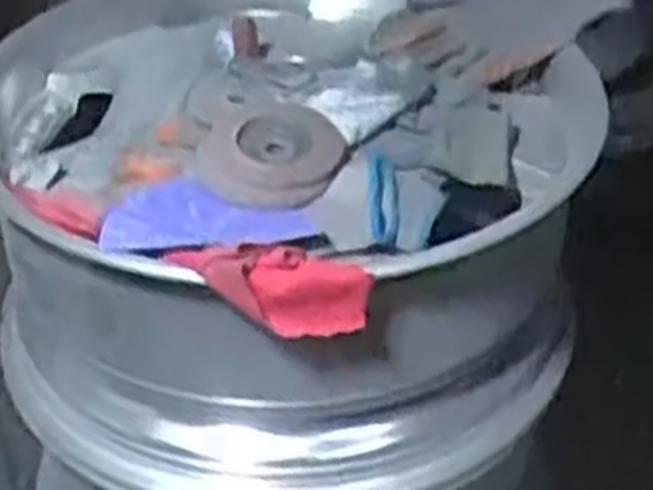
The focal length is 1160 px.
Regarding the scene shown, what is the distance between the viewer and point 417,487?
34.43 inches

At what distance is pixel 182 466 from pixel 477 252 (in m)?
0.277

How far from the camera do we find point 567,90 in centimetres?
93.0

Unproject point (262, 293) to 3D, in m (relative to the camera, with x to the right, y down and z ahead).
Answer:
(-0.040, 0.030, 0.719)

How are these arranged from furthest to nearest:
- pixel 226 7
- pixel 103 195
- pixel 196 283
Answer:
1. pixel 226 7
2. pixel 103 195
3. pixel 196 283

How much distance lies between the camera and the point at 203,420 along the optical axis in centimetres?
83.2

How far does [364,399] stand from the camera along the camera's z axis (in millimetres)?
822

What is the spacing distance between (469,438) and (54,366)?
0.318 meters

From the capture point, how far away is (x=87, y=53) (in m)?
0.978

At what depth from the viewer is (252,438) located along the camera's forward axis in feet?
2.765

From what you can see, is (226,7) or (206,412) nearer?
(206,412)

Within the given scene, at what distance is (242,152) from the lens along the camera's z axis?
2.666 feet

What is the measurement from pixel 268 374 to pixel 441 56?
28.2 cm

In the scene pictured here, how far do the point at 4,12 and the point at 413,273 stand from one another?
560mm

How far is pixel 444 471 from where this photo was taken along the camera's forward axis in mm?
883

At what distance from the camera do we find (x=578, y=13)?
37.88 inches

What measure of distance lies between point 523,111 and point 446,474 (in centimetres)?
28.9

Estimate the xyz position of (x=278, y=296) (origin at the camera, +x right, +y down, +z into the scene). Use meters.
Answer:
(-0.030, 0.032, 0.719)

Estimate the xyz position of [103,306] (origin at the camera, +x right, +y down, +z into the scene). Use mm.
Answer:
(-161, 44, 834)

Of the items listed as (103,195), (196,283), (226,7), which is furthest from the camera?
(226,7)

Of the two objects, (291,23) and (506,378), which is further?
(291,23)

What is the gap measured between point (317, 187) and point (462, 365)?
17.3 centimetres
